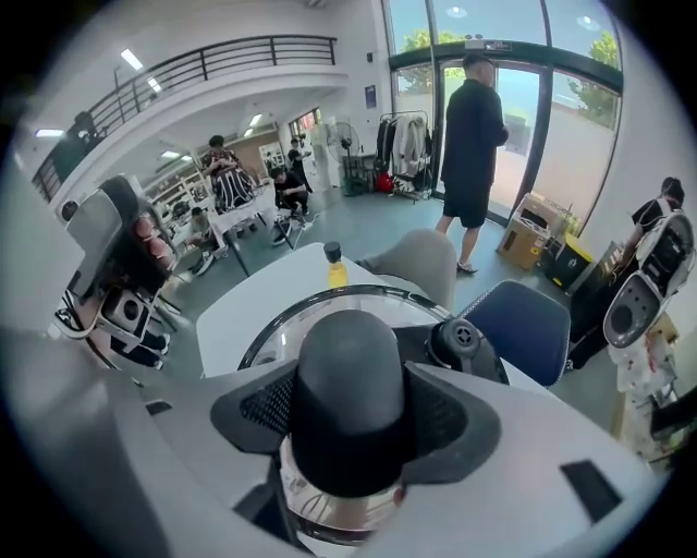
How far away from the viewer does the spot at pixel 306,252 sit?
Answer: The spot at pixel 306,252 sits about 85.6 centimetres away.
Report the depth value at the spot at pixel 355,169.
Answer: 429.4 centimetres, roughly.
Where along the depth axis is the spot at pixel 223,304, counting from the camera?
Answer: About 65.8 centimetres.
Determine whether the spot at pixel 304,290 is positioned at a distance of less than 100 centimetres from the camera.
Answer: yep
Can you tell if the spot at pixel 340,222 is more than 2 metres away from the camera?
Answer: yep
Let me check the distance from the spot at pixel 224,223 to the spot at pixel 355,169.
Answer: Around 406.0 centimetres.
